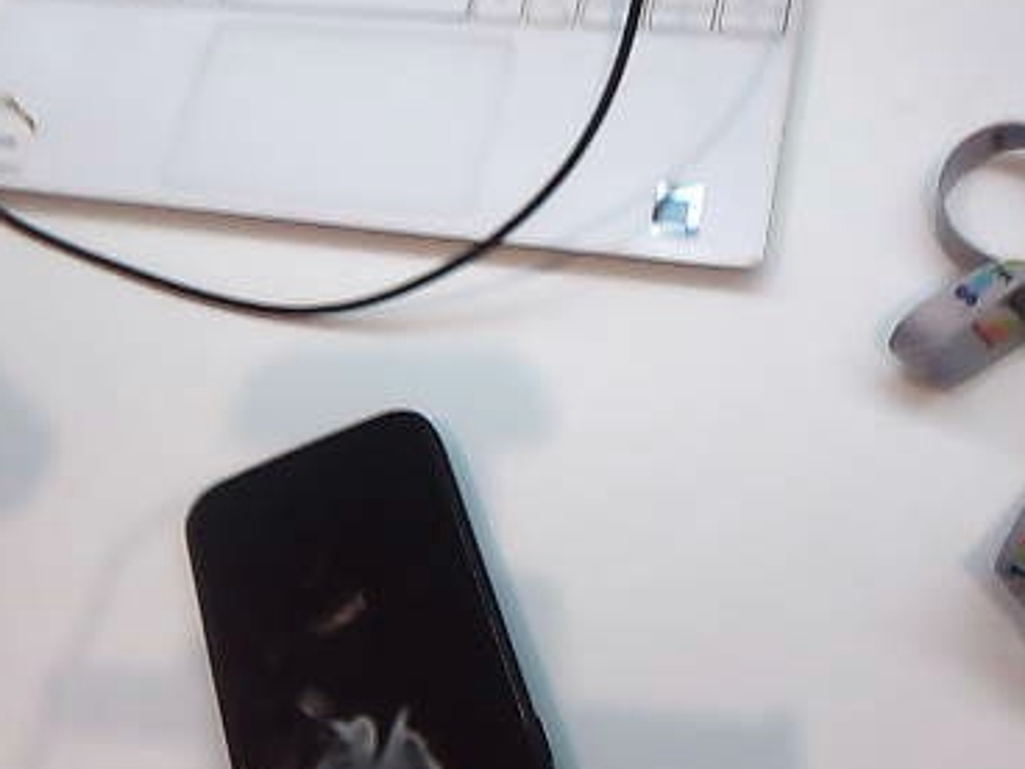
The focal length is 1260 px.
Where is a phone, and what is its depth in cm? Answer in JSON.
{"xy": [341, 575], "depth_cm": 35.7}
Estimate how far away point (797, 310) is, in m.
0.372
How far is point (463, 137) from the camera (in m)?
0.417
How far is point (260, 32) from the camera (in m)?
0.455
